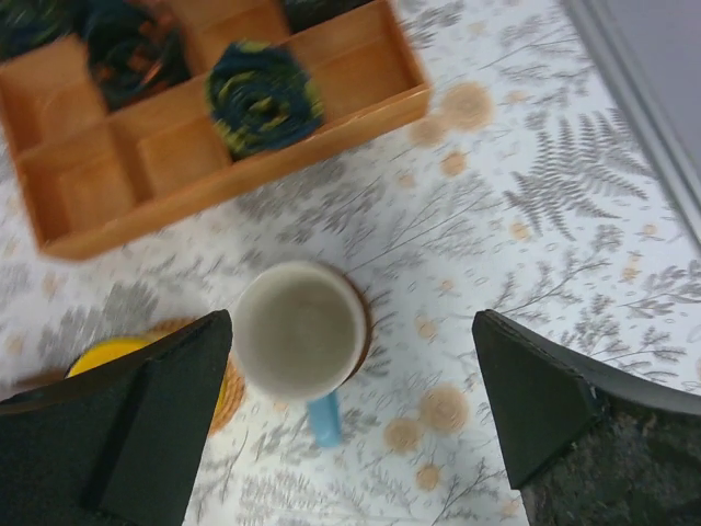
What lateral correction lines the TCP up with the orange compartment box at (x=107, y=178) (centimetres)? left 23.0
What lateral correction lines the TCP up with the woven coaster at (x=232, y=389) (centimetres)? left 10.2
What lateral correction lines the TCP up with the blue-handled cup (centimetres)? left 3.6
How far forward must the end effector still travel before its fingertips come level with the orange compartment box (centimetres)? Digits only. 23.6
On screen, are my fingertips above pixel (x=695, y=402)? yes
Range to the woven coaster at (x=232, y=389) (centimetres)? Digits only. 36.1
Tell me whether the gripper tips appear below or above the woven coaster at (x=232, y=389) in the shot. above
